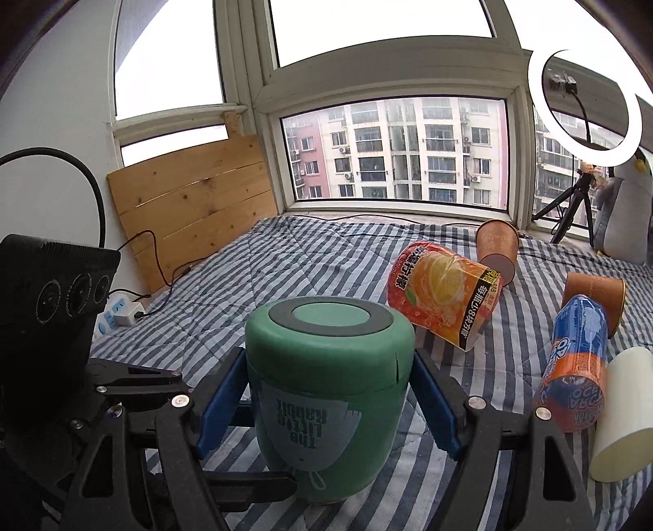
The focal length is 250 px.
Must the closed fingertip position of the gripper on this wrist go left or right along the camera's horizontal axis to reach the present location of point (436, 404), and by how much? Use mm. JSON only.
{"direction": "right", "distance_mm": 39}

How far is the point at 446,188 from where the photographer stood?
57.9 cm

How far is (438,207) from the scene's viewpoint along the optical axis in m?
0.593

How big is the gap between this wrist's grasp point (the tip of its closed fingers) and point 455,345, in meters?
0.142

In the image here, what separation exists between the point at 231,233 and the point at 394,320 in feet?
2.031

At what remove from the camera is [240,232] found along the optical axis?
26.12 inches

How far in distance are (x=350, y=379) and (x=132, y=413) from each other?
3.36 inches

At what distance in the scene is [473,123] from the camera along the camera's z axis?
0.445 m

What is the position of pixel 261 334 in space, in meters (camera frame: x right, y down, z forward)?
(-0.024, 0.019, 0.089)

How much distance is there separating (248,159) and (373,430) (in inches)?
29.11

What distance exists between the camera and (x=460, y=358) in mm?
209

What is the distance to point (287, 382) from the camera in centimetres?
8.2

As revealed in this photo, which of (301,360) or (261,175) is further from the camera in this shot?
(261,175)

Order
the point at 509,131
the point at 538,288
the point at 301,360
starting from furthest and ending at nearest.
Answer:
the point at 509,131, the point at 538,288, the point at 301,360

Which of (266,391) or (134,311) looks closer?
(266,391)

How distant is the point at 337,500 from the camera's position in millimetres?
92

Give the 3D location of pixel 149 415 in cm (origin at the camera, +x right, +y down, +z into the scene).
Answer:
(-6.6, 4.9, 6.7)

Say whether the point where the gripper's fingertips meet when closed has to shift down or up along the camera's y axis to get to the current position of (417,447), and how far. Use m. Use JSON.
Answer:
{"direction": "down", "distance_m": 0.084}

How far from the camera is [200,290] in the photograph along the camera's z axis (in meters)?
0.406

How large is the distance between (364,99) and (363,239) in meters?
0.403

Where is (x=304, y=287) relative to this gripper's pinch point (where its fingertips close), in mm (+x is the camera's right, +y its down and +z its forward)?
(-33, -30, 233)

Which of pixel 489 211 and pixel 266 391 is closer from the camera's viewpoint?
pixel 266 391

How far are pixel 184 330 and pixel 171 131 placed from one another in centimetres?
51.1

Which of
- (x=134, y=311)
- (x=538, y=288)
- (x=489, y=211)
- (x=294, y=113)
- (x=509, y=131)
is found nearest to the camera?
(x=538, y=288)

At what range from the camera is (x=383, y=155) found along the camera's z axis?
2.017 feet

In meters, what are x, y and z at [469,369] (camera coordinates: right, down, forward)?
(0.131, 0.079, 0.195)

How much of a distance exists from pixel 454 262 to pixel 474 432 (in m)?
0.178
